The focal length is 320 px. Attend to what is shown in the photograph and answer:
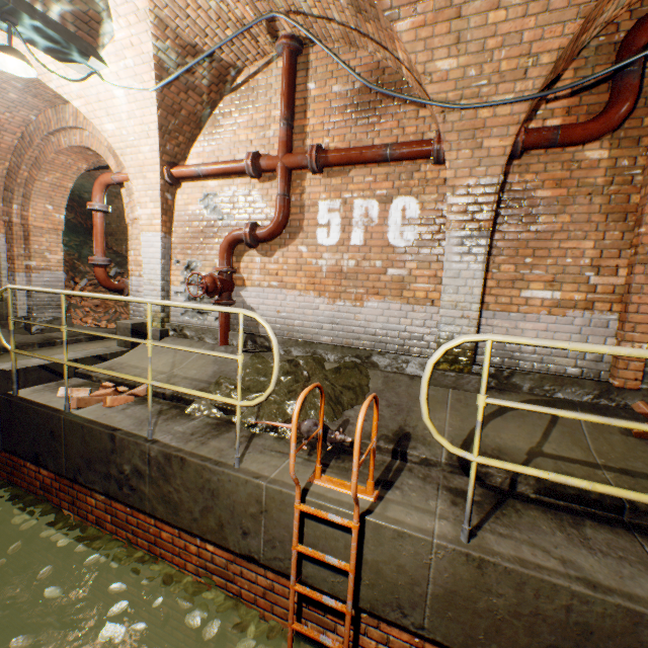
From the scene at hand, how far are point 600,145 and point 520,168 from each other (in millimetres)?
720

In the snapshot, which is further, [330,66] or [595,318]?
[330,66]

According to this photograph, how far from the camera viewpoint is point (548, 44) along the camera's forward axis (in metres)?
2.93

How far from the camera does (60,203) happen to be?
25.2 ft

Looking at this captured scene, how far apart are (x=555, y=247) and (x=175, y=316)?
5.71 meters

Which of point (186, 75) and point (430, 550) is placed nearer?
point (430, 550)

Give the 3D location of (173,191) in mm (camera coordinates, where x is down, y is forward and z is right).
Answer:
(-2264, 5551, -2576)

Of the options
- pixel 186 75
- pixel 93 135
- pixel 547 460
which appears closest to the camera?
pixel 547 460

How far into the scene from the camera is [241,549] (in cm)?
265

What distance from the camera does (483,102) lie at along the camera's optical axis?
3291 mm

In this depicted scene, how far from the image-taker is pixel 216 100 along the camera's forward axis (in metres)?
5.07

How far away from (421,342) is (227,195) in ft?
12.3

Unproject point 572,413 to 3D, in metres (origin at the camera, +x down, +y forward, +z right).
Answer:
(0.49, 1.76, 1.35)

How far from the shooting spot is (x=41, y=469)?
150 inches

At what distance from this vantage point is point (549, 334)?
3660 millimetres

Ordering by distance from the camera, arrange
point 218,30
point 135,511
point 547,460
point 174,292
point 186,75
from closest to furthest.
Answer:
point 547,460, point 135,511, point 218,30, point 186,75, point 174,292

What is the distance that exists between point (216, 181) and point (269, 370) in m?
3.17

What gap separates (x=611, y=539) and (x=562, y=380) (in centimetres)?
180

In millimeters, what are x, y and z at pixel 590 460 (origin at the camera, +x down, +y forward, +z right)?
(1197, 2848, 2345)

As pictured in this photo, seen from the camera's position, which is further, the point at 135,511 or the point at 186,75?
the point at 186,75

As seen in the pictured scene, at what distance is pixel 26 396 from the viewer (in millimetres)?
3893

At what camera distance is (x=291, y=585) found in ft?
7.68

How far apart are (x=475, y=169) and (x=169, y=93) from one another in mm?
4312
